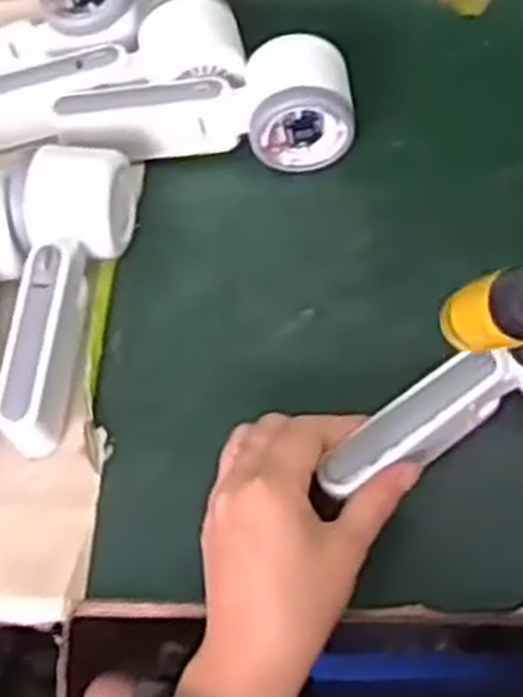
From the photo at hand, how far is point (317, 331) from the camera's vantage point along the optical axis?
1.723ft

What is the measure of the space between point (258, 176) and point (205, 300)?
0.09 m

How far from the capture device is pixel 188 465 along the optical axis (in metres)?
0.50

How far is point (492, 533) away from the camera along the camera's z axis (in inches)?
18.33

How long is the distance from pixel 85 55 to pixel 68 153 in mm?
84

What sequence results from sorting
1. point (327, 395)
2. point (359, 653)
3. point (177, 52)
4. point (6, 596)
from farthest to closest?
point (359, 653), point (177, 52), point (327, 395), point (6, 596)

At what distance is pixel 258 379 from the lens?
1.689 ft

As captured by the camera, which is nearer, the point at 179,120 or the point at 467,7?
the point at 179,120

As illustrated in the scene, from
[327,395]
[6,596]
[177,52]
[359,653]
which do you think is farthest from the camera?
[359,653]

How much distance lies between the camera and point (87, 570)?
47.3 centimetres

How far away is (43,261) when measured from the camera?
19.88 inches

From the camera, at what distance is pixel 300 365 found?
0.52 meters

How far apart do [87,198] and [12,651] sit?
62.8 cm

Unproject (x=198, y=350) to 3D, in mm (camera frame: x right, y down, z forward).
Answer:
(-33, 1, 523)

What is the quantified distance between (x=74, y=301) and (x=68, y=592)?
14.7cm

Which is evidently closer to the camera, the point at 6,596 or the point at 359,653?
the point at 6,596

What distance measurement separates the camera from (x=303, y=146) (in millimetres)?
564

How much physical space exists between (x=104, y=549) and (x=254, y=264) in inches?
6.87

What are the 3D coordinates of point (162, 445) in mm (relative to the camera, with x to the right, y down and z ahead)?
(-49, 49, 499)

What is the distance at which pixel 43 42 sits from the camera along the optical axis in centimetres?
60.0

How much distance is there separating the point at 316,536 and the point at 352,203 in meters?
0.23

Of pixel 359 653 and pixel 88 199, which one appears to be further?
pixel 359 653

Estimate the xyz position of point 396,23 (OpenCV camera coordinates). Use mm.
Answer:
(83, -197, 614)
